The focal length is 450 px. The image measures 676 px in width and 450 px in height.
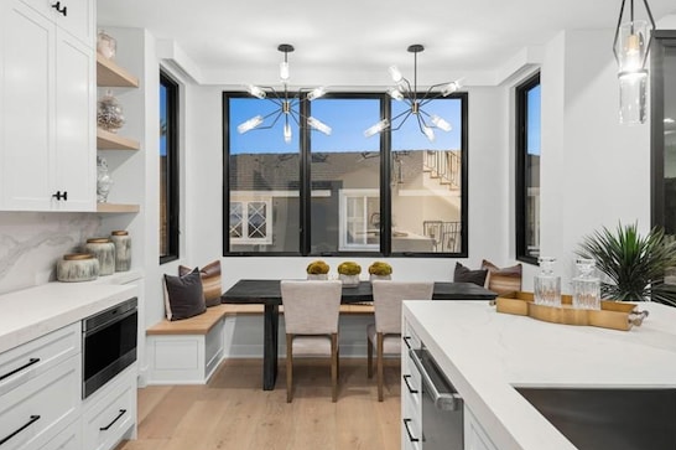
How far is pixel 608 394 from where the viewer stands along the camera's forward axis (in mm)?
1027

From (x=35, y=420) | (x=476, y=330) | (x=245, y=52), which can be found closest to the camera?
(x=476, y=330)

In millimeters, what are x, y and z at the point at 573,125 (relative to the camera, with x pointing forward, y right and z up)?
(3480, 1858, 781)

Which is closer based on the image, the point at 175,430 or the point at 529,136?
the point at 175,430

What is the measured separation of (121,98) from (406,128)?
278 centimetres

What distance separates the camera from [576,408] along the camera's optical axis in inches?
40.5

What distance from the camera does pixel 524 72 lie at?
13.9 feet

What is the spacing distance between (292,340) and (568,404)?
252cm

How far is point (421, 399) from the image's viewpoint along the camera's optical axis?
1632 mm

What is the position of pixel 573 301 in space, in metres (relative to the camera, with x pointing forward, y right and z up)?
(1.62, 0.85, -0.28)

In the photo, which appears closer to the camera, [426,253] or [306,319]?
[306,319]

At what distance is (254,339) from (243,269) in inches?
31.8

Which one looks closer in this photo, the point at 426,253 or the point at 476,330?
the point at 476,330

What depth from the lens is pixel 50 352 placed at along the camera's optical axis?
1.89 metres

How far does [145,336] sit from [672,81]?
4665 millimetres

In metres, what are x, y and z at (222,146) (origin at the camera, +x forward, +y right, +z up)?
(4.76, -1.23, 0.83)

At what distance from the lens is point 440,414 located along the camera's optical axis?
4.45 feet

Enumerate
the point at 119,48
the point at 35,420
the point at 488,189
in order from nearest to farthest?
1. the point at 35,420
2. the point at 119,48
3. the point at 488,189

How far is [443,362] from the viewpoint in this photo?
1.30 meters

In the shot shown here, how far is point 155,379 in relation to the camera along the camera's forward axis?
3641mm

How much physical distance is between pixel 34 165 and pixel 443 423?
217cm

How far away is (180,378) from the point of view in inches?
143

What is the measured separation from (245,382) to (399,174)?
2585 mm
